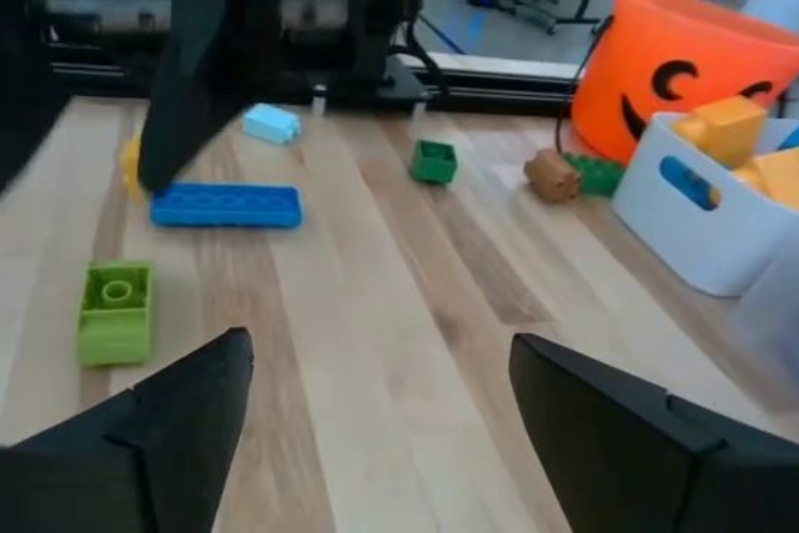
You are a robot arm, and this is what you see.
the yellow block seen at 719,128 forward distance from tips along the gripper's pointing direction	290 mm.
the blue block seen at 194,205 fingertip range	236 mm.
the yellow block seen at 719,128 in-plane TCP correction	286 mm to the right; 28 mm up.
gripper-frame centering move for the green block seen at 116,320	115 mm to the left; 46 mm down.
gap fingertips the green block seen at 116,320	164 mm.
